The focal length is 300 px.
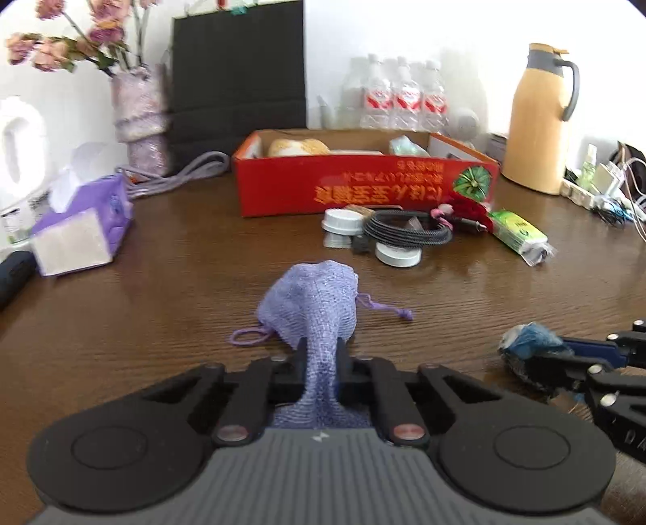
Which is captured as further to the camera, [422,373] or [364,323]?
[364,323]

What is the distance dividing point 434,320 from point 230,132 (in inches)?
18.65

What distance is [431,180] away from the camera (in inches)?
13.04

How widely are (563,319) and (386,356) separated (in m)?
0.165

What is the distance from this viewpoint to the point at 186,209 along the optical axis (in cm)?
37.6

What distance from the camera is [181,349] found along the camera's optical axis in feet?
0.592

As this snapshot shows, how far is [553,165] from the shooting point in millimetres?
436

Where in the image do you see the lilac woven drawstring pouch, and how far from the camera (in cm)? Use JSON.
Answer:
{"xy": [313, 301], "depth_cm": 14.5}

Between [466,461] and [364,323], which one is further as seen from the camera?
[364,323]

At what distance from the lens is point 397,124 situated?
1.826ft

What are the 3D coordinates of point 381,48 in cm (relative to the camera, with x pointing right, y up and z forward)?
(12.7, 47.3, 50.4)

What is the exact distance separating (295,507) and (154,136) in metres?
0.630

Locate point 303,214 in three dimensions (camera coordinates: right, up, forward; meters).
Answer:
(-0.021, 0.066, 0.347)

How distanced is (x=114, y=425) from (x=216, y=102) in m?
0.547

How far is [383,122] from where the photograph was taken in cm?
55.3

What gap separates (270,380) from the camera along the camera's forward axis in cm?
8.3

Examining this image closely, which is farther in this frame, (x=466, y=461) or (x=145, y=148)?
(x=145, y=148)

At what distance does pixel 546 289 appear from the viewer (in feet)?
0.737
